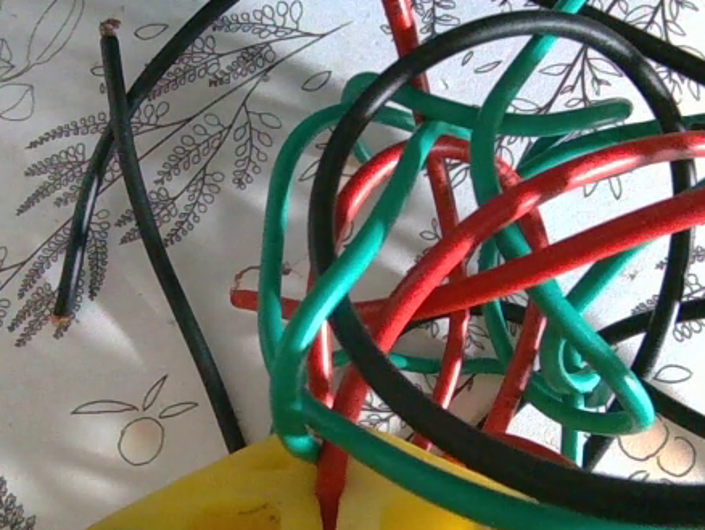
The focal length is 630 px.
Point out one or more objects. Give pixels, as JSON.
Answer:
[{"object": "cables", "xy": [491, 265]}]

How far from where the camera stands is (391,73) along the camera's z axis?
77 mm

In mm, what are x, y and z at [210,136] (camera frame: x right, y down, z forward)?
(-28, -26, 122)

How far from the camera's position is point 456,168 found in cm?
12.0

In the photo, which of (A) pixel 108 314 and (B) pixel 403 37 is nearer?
(B) pixel 403 37

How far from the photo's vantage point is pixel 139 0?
0.128 meters

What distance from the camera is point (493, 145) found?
0.257ft

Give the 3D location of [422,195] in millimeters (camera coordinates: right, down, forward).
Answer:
(13, -13, 119)

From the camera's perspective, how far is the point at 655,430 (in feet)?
0.366

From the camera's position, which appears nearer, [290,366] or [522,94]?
[290,366]

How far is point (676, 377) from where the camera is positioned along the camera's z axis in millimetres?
113

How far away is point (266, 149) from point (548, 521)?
0.087 meters

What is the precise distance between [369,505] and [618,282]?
7.0 cm

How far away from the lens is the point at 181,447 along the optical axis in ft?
0.363

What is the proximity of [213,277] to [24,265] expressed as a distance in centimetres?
3.7

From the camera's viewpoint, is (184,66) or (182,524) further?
(184,66)

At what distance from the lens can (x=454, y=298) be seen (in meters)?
0.070

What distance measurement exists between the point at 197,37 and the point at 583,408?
9.6 centimetres
